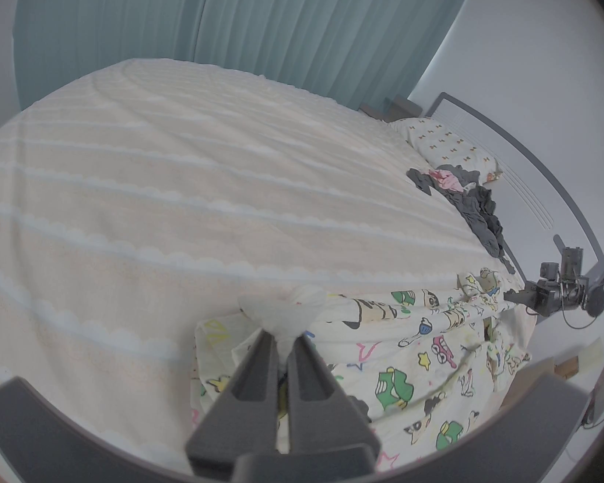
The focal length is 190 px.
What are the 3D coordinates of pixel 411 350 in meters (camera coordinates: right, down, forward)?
(0.118, 0.115, 0.175)

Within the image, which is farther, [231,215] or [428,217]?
[428,217]

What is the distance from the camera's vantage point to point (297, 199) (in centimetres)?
26.2

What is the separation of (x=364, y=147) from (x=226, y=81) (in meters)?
0.558

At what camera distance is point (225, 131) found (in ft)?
0.980

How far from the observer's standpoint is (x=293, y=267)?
195 millimetres

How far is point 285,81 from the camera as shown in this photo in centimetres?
104.2

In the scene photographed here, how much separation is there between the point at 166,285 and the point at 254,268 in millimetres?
80

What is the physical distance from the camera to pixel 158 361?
10.1cm

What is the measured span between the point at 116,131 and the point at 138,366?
347mm

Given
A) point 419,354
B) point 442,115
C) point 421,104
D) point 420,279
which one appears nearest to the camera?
point 419,354

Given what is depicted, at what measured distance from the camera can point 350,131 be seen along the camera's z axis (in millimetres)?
605

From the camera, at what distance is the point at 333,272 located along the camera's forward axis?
0.695ft

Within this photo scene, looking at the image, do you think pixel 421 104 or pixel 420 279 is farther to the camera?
pixel 421 104

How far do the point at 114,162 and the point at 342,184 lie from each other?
1.188 feet

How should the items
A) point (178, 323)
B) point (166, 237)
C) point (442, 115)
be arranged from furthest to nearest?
1. point (442, 115)
2. point (166, 237)
3. point (178, 323)

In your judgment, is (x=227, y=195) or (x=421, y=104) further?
(x=421, y=104)

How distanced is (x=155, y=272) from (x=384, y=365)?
0.718 ft

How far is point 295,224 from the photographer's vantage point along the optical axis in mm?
232

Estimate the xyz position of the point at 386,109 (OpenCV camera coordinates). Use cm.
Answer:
(79.4, -115.7, 142.4)

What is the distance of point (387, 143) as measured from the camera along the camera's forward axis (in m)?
0.735

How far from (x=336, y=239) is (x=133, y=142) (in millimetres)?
334

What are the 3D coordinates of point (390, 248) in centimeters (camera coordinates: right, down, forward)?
(13.5, 1.2, 28.1)
